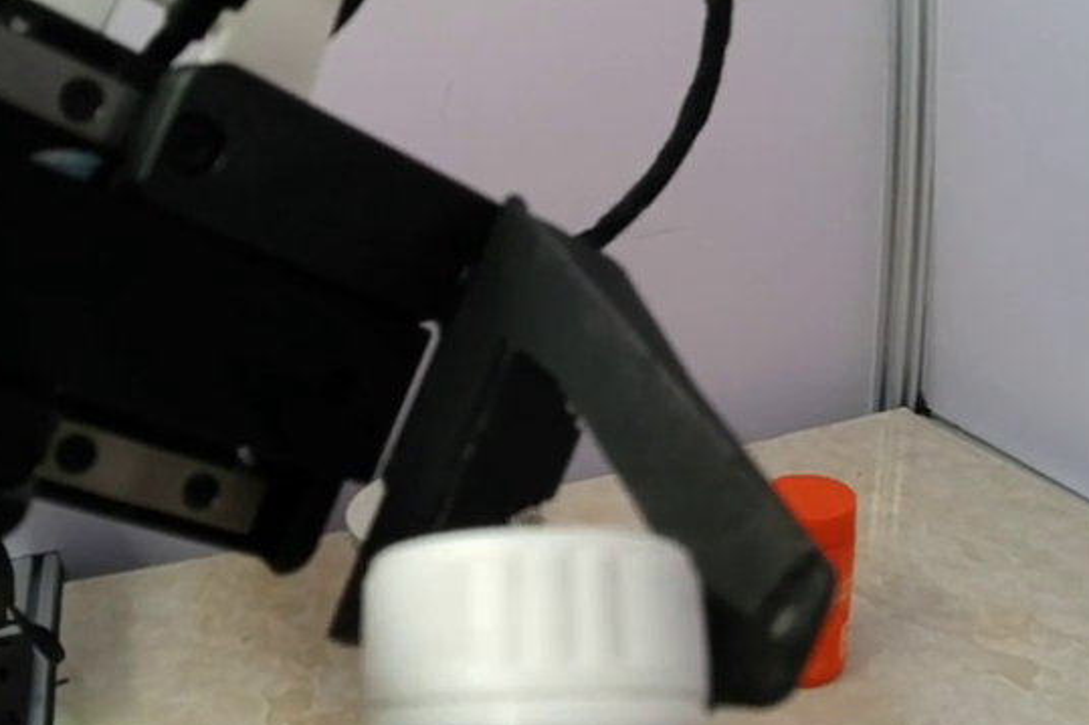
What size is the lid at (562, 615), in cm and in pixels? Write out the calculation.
True span: about 2.8 cm
Endpoints: (364, 620), (701, 613)
Apparent span = sqrt((701 - 364)^2 + (620 - 613)^2) = 337 px
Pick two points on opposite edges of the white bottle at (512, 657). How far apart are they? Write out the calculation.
True span: about 2.8 cm
Endpoints: (364, 657), (706, 657)
Apparent span = 706 - 364 = 342 px
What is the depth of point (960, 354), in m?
0.87
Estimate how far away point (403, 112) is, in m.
0.71
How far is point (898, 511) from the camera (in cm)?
71.2
